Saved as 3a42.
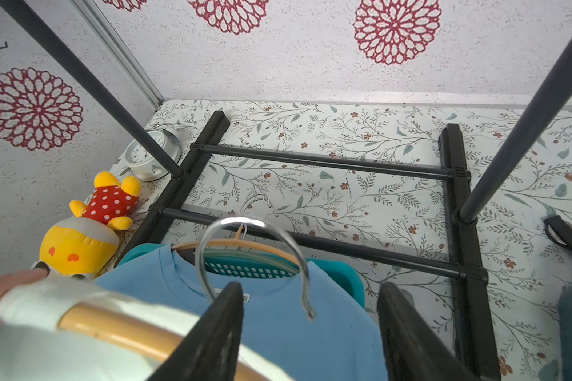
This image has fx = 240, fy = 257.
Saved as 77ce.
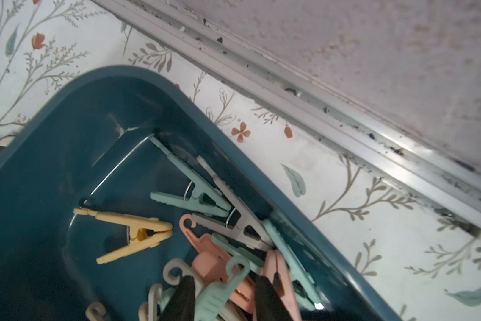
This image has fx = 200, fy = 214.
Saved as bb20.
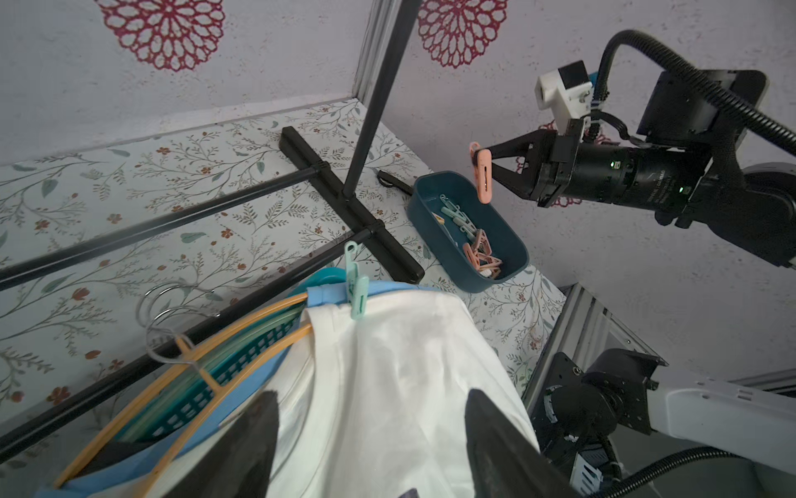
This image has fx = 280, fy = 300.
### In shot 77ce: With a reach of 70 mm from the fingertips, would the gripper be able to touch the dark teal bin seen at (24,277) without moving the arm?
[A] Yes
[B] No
[B]

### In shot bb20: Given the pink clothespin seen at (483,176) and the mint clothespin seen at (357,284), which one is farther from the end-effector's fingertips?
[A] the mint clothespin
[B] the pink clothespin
[B]

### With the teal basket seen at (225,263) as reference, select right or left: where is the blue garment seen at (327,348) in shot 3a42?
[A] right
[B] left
[A]

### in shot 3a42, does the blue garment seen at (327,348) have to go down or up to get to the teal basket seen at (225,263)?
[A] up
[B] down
[A]

